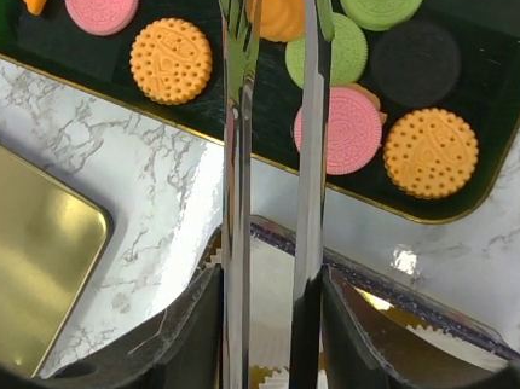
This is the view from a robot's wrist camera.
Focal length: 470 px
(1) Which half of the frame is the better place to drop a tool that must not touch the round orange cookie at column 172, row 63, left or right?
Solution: Right.
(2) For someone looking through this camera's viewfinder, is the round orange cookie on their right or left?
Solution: Left.
